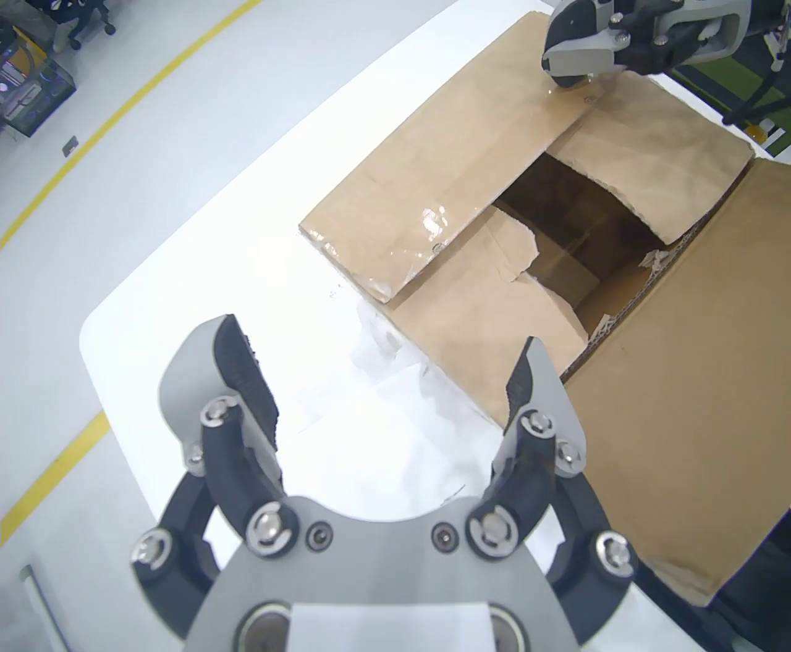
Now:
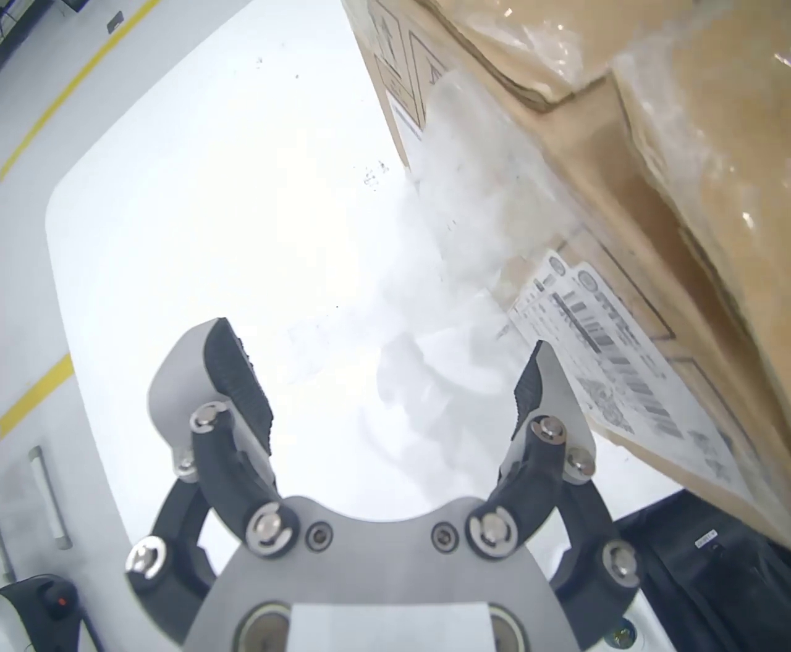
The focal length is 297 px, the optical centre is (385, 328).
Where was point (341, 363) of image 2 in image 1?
[334, 410]
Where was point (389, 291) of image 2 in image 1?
[356, 360]
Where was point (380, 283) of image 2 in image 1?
[350, 355]
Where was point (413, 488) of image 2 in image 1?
[393, 478]
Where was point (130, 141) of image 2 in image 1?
[154, 282]
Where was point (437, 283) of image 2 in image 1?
[383, 350]
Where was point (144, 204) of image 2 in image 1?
[174, 326]
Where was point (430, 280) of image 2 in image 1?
[379, 349]
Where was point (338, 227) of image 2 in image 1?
[318, 325]
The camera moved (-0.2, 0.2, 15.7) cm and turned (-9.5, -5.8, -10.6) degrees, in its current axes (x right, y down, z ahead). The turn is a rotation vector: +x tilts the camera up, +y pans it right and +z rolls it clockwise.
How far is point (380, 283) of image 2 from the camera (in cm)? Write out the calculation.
Match in image 1: (350, 355)
Lens distortion: small
Corrected for the turn = (350, 355) rotated by (9.5, 5.8, 10.6) degrees = (380, 302)
Parallax in y = 302 - 283 = 19 px
Pixels from centre = 302 - 328 = -26 px
Depth = (focal length × move down - pixels from centre × move ahead) / parallax = (297 × 0.2 - (-26) × 15.7) / 19 = (59.4 - (-408.2)) / 19 = 467.6 / 19 = 24.6 cm
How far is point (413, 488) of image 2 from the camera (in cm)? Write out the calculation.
Match in image 1: (393, 478)
Lens distortion: small
Corrected for the turn = (393, 478) rotated by (9.5, 5.8, 10.6) degrees = (400, 423)
Parallax in y = 423 - 488 = -65 px
Pixels from centre = 423 - 328 = 95 px
Depth = (focal length × move down - pixels from centre × move ahead) / parallax = (297 × 0.2 - 95 × 15.7) / (-65) = (59.4 - 1491.5) / (-65) = -1432.1 / (-65) = 22.0 cm
